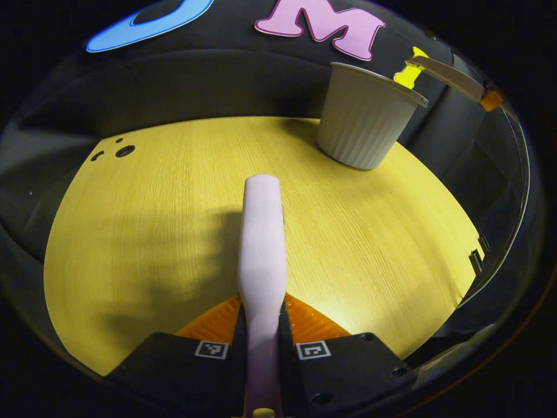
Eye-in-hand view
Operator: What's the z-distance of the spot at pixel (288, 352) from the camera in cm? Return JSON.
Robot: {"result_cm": 6.3}
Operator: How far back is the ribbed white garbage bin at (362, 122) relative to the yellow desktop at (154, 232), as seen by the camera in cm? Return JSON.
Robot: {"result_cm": 7.6}
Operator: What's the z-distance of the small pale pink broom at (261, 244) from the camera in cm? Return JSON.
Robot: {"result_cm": 12.0}
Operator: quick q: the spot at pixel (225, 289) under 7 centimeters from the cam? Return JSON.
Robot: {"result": false}
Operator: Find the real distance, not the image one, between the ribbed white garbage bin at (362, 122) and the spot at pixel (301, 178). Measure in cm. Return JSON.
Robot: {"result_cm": 15.7}
